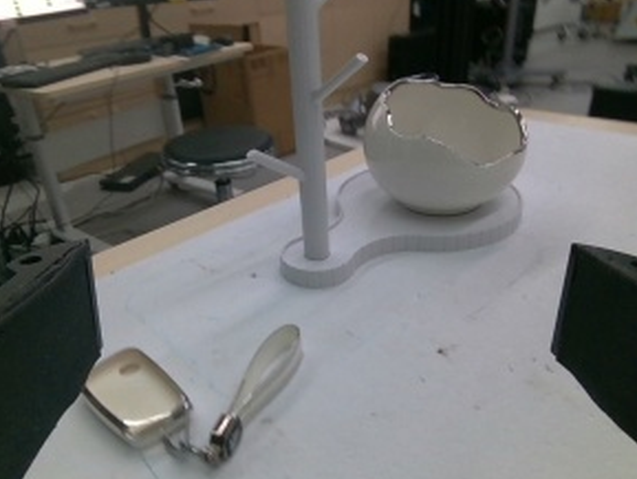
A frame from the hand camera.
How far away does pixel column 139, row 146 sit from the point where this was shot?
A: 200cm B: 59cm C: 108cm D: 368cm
A: 200cm

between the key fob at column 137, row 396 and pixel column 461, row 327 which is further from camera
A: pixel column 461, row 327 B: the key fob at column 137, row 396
A: pixel column 461, row 327

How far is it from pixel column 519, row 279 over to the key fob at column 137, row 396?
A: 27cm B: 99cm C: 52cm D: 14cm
A: 27cm

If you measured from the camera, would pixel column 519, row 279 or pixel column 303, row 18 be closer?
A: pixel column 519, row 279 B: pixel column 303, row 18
B: pixel column 303, row 18

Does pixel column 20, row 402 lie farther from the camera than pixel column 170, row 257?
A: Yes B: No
B: No

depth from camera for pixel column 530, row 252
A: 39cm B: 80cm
A: 39cm

